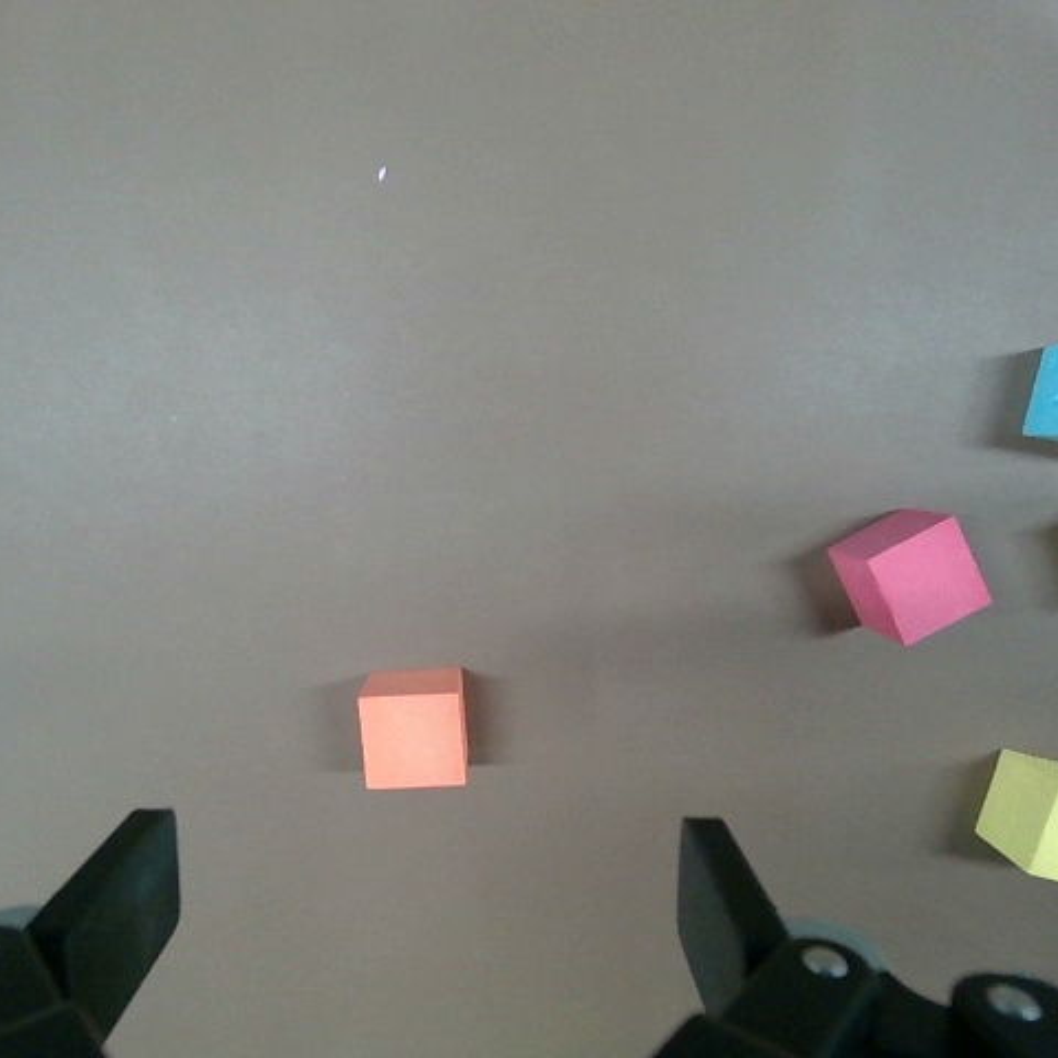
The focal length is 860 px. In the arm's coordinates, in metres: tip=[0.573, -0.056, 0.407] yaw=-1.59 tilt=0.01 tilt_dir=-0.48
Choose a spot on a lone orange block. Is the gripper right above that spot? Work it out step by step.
Lone orange block: pixel (413, 730)
Where the gripper would land: (466, 581)
Error right in the picture ≈ -0.034 m
Error up in the picture ≈ -0.085 m
Picture right, in the arm's axes = (cos(yaw), sin(yaw)) = (cos(-1.59), sin(-1.59)) = (-0.019, -1.000)
Picture up, in the arm's axes = (-sin(yaw), cos(yaw)) = (1.000, -0.019)
Move = error right * picture right + error up * picture up = -0.034 * (-0.019, -1.000) + (-0.085) * (1.000, -0.019) = (-0.084, 0.036) m
Goal = tip + move = (0.573, -0.056) + (-0.084, 0.036) = (0.489, -0.020) m
Length of the move = sqrt((-0.084)^2 + 0.036^2) = 0.091 m
Lined up (within 0.02 m)? 0.091 >= 0.02, so no
